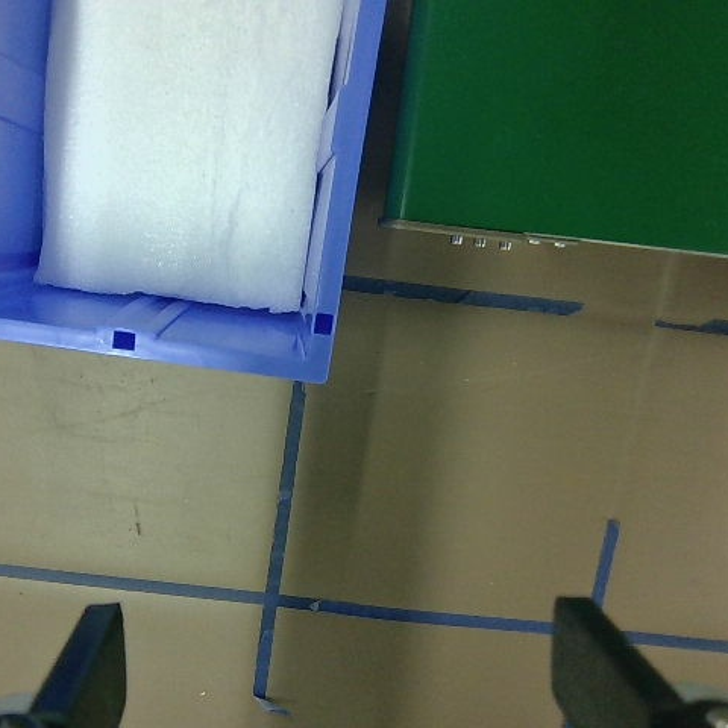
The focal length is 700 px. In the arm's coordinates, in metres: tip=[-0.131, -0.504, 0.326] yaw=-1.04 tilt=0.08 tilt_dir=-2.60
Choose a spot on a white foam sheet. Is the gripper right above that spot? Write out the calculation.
White foam sheet: pixel (185, 105)
Spot straight below the gripper: (296, 361)
Gap right in the image: about -0.067 m
Gap up in the image: about 0.161 m
Image right, in the arm's axes = (cos(yaw), sin(yaw)) = (cos(-1.04), sin(-1.04)) = (0.506, -0.862)
Image up, in the arm's axes = (-sin(yaw), cos(yaw)) = (0.862, 0.506)
Move = gap right * image right + gap up * image up = -0.067 * (0.506, -0.862) + 0.161 * (0.862, 0.506) = (0.105, 0.139) m
Target = tip + move = (-0.131, -0.504) + (0.105, 0.139) = (-0.026, -0.365) m
Length of the move = sqrt(0.105^2 + 0.139^2) = 0.174 m
Lined up (within 0.02 m)? 0.174 >= 0.02, so no
